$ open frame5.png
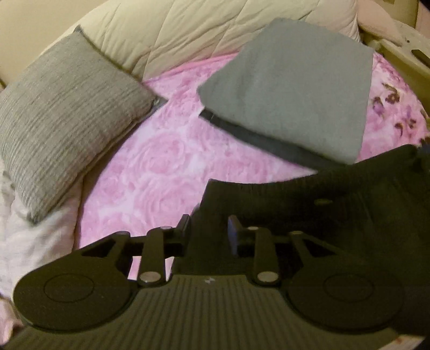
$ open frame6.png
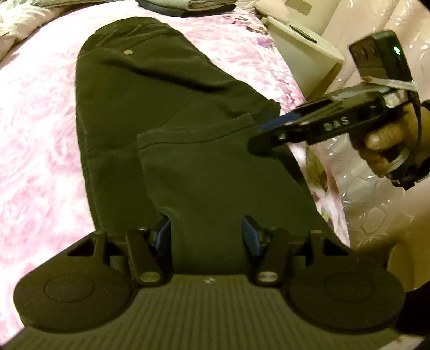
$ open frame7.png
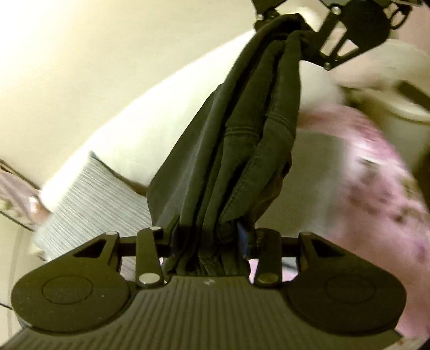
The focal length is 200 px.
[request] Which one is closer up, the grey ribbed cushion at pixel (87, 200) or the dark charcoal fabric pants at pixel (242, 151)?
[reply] The dark charcoal fabric pants.
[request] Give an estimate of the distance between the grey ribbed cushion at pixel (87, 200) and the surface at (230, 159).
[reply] 51.7 cm.
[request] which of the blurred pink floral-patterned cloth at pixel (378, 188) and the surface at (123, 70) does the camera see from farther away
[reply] The surface at (123, 70).
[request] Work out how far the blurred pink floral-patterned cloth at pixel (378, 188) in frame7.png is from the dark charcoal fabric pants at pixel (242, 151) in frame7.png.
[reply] 47.8 cm.
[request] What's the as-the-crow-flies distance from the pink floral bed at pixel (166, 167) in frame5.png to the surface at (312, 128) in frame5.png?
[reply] 28.3 cm.
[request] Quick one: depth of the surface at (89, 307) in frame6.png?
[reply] 4.3 cm.
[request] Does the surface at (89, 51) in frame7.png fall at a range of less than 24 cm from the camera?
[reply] No.
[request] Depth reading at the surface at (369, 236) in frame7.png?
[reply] 35.4 cm.
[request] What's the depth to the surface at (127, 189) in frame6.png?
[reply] 17.9 cm.
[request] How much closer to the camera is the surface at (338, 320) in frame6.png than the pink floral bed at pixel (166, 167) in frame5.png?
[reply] 36.9 cm.
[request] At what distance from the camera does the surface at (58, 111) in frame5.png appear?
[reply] 36.2 cm.
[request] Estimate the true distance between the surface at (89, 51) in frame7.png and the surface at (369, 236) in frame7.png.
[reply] 87.5 cm.
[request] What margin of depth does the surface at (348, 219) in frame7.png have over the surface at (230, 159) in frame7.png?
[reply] 29.1 cm.
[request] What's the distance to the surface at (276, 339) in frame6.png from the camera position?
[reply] 3.8 cm.
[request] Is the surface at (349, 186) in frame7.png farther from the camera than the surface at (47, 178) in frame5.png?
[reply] Yes.
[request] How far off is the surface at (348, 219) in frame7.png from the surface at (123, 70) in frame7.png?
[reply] 72.1 cm.
